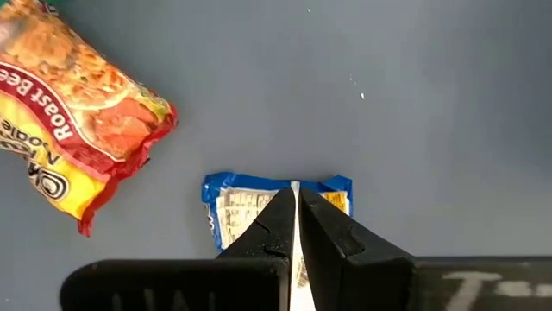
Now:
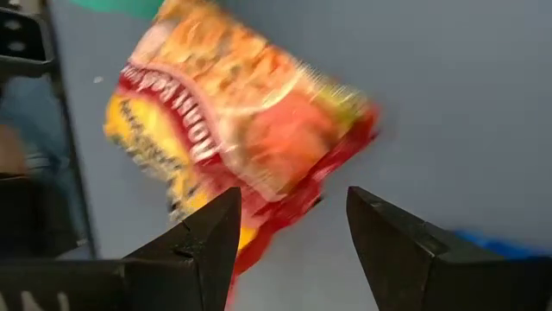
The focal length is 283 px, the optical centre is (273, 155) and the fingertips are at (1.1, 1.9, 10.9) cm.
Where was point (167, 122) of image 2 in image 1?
[27, 111]
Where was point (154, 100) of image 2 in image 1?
[11, 92]
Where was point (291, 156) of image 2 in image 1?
[128, 135]
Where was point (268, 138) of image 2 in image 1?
[112, 125]
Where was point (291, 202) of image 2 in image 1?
[130, 162]
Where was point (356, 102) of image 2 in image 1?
[166, 105]
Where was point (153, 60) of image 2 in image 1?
[2, 57]
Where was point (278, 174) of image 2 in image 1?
[120, 146]
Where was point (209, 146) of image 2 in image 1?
[68, 129]
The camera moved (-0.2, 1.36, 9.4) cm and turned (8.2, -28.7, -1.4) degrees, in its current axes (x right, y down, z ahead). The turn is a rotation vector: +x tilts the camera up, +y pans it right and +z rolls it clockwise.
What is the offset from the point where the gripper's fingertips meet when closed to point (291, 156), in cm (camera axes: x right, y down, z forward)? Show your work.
In image 1: (128, 135)
Lens distortion: small
Corrected for the turn = (128, 135) rotated by (-8.2, 28.7, 1.4) degrees = (281, 175)
Parallax in y = 175 - 156 = 19 px
Pixels from centre = 175 - 155 = 20 px
Depth = (focal length · move down - pixels from centre · move ahead) / parallax = (283 · 1.36 - 20 · 9.4) / 19 = (384.88 - 188) / 19 = 196.88 / 19 = 10.4 cm
Right of the camera = (x - centre x) · depth / focal length = (291 - 273) · 10.4 / 283 = 0.7 cm
Down from the camera = (y - centre y) · depth / focal length = (156 - 155) · 10.4 / 283 = 0.0 cm
Offset = (right, down, depth) - fingertips = (0.7, 0.0, 10.4) - (1.1, 1.9, 10.9) = (-0.4, -1.9, -0.5) cm
If I closed now, would that point be between the fingertips? no
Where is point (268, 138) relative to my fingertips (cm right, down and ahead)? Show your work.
In image 1: (112, 125)
Lens distortion: small
Corrected for the turn = (112, 125) rotated by (-8.2, 28.7, 1.4) degrees = (269, 166)
Parallax in y = 166 - 138 = 28 px
Pixels from centre = 166 - 155 = 11 px
Depth = (focal length · move down - pixels from centre · move ahead) / parallax = (283 · 1.36 - 11 · 9.4) / 28 = (384.88 - 103.4) / 28 = 281.48 / 28 = 10.1 cm
Right of the camera = (x - centre x) · depth / focal length = (268 - 273) · 10.1 / 283 = -0.2 cm
Down from the camera = (y - centre y) · depth / focal length = (138 - 155) · 10.1 / 283 = -0.6 cm
Offset = (right, down, depth) - fingertips = (-0.2, -0.6, 10.1) - (1.1, 1.9, 10.9) = (-1.3, -2.5, -0.8) cm
If I closed now, would that point be between the fingertips? no
